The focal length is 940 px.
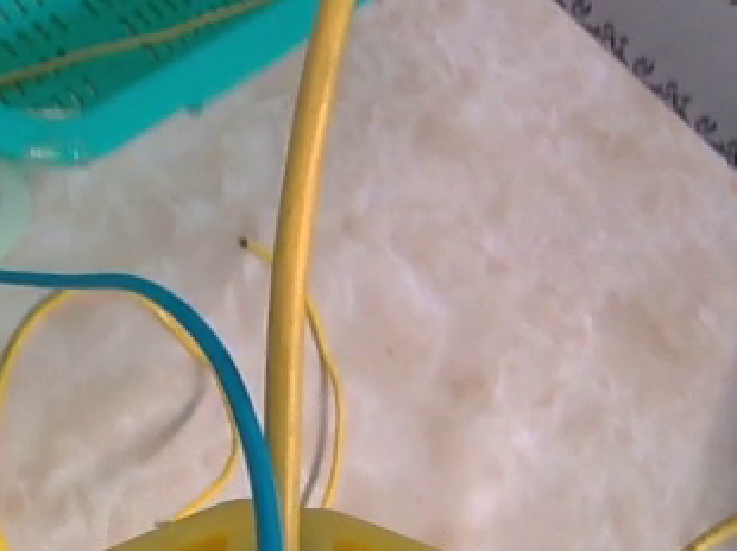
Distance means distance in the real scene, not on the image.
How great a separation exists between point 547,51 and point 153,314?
30.8 cm

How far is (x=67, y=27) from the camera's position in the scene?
36.9 centimetres

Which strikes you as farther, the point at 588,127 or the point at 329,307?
the point at 588,127

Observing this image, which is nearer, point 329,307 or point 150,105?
point 150,105

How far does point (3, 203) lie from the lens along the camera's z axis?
0.239 m

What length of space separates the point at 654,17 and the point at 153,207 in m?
0.412

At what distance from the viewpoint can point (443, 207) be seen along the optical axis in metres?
0.446

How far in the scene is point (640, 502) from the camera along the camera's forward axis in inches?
16.96

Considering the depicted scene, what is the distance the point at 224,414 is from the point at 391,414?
2.85 inches

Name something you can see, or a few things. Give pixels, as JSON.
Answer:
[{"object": "blue cable", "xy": [222, 374]}, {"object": "straight yellow cable", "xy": [326, 62]}]

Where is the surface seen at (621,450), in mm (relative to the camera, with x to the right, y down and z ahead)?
(113, 78, 438)

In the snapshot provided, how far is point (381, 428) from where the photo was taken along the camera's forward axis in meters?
0.375

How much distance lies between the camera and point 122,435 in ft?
1.039

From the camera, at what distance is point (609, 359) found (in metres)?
0.461

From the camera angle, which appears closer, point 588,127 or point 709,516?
point 709,516

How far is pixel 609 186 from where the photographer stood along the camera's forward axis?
519 millimetres

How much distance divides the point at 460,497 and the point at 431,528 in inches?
0.78

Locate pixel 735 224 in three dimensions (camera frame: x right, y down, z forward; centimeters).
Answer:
(21.3, -3.1, 56.6)
